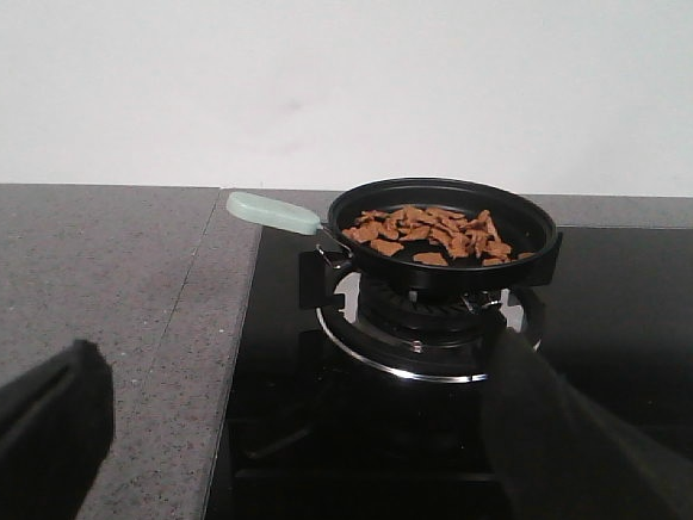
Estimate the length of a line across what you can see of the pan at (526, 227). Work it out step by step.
True size: about 19.2 cm
Opposite edges: (276, 227), (559, 242)
Apparent size = sqrt((559 - 276)^2 + (242 - 227)^2) = 283 px
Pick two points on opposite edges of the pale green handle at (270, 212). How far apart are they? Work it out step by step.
True size: about 6.5 cm
Opposite edges: (226, 201), (321, 225)
Apparent size = sqrt((321 - 226)^2 + (225 - 201)^2) = 98 px
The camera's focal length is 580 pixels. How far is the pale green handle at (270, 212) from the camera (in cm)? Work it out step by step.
Distance from the camera = focal length * true size / apparent size = 580 * 6.5 / 98 = 38.5 cm
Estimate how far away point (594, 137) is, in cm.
68.3
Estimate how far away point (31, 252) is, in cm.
56.1
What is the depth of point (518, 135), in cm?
68.2
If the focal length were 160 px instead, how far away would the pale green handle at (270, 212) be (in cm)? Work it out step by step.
Distance from the camera = focal length * true size / apparent size = 160 * 6.5 / 98 = 10.6 cm
